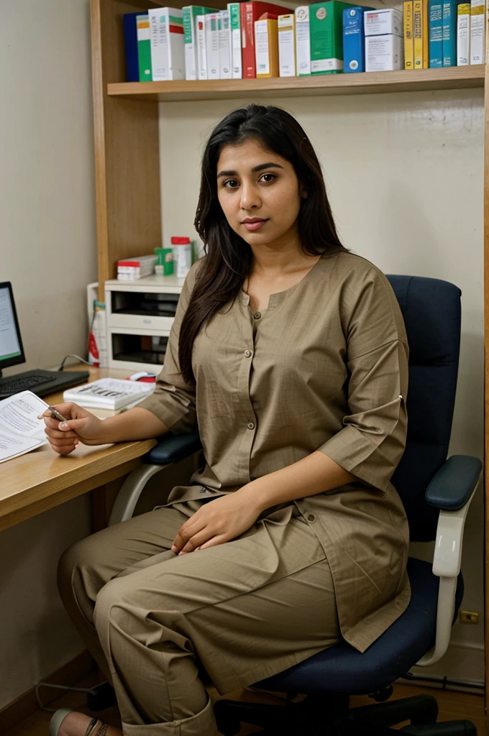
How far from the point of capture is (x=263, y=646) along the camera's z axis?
1490 mm

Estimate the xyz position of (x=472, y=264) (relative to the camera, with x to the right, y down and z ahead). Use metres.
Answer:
(0.62, -0.28, 2.25)

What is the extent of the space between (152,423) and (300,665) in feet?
2.10

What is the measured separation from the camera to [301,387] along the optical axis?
5.46ft

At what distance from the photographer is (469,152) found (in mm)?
2201

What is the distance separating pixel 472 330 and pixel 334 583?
3.23ft

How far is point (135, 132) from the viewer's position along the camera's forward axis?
248 cm

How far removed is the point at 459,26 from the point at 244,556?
1.33m

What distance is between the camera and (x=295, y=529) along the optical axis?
162 centimetres

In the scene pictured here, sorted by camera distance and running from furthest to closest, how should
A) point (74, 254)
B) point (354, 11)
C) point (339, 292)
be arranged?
point (74, 254)
point (354, 11)
point (339, 292)

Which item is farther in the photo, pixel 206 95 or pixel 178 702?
pixel 206 95

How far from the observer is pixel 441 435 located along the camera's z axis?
185 centimetres

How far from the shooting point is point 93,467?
5.55 ft

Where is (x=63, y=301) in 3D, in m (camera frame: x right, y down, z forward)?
(-0.53, -0.19, 2.43)

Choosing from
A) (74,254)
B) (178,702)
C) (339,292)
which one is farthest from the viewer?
(74,254)

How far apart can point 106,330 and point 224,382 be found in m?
0.77

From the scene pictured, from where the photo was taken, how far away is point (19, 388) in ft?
6.67

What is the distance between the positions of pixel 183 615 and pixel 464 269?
1280mm

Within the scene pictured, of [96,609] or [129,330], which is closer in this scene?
[96,609]

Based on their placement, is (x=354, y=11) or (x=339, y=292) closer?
(x=339, y=292)

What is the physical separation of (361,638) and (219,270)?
2.77ft

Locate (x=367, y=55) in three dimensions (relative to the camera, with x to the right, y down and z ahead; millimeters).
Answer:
(301, -767, 2043)

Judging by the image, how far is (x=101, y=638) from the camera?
4.98 ft
